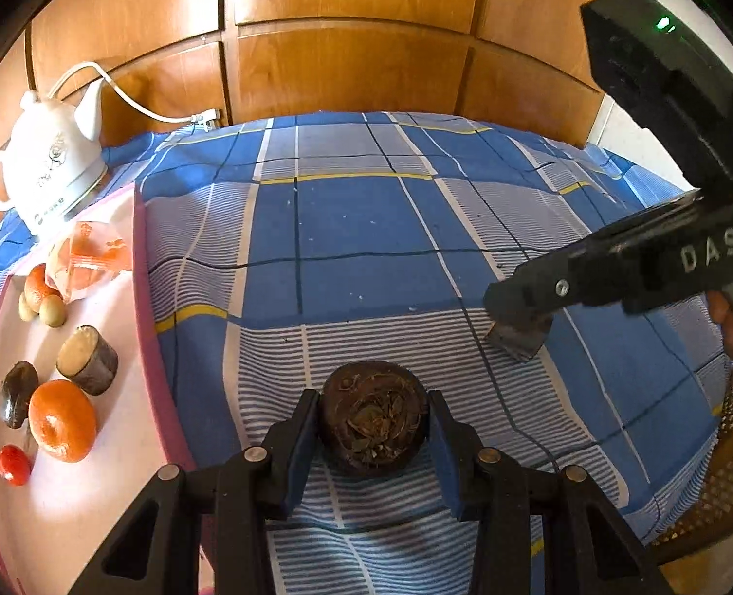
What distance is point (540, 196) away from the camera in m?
0.29

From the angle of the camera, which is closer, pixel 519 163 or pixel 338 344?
pixel 338 344

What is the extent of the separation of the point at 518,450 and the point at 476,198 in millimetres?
226

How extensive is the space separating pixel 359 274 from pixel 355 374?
0.09 meters

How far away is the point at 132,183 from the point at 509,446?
33.7cm

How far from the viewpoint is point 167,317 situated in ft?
0.48

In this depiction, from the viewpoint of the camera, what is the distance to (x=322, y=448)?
0.363 feet

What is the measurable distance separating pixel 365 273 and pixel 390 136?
246 millimetres

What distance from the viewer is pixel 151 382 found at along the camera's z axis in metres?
0.10

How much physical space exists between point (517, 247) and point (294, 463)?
224 millimetres

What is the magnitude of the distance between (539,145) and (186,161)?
55.0 centimetres

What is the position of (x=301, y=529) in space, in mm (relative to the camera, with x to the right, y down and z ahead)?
(-27, 92, 91)

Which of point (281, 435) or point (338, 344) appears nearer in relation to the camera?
point (281, 435)

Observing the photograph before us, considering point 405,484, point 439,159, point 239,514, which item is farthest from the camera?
point 439,159

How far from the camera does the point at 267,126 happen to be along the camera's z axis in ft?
1.15

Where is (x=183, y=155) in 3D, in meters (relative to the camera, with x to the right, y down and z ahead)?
(-0.220, -0.175, 0.282)

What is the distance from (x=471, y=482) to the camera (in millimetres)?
65

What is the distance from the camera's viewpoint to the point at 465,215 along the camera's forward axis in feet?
0.79

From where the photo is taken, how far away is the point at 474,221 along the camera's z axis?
236mm

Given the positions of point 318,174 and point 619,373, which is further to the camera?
point 318,174

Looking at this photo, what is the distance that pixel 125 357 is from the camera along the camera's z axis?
0.415 feet

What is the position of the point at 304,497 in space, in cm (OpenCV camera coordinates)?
(-2.5, 8.0, 9.9)

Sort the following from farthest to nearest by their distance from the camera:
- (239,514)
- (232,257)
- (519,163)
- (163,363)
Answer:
(519,163), (232,257), (163,363), (239,514)
